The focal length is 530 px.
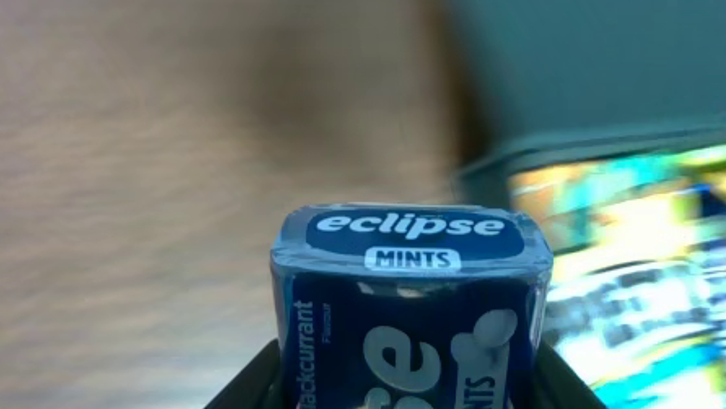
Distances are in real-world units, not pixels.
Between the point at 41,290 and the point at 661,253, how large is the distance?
0.25m

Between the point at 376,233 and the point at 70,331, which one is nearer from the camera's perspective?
the point at 376,233

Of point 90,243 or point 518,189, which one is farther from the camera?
point 90,243

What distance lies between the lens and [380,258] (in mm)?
70

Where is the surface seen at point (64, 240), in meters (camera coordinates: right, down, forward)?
(-0.125, 0.015, 0.231)

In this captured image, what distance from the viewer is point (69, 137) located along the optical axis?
23.4 cm

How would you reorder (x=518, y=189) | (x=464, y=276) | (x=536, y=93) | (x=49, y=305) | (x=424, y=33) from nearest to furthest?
(x=464, y=276) < (x=536, y=93) < (x=518, y=189) < (x=49, y=305) < (x=424, y=33)

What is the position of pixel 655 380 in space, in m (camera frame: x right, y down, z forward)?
(0.110, 0.066, 0.193)

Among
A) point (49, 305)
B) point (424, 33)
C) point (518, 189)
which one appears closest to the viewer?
point (518, 189)

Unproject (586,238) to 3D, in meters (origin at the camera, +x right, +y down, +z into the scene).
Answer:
(0.088, 0.013, 0.201)

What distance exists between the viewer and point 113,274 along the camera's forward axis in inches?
9.16

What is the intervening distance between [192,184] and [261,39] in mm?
73

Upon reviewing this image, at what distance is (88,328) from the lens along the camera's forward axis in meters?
0.23

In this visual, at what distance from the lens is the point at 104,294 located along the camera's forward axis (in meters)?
0.23

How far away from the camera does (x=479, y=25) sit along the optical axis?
7.58 inches

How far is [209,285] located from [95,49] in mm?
115

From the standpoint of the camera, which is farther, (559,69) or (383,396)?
(559,69)

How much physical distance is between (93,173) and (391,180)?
5.10 inches

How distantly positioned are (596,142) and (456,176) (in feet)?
0.27

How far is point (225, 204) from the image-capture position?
24.0 centimetres

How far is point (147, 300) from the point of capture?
0.766 feet

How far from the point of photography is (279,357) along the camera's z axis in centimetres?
8.6

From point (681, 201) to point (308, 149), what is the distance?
163mm
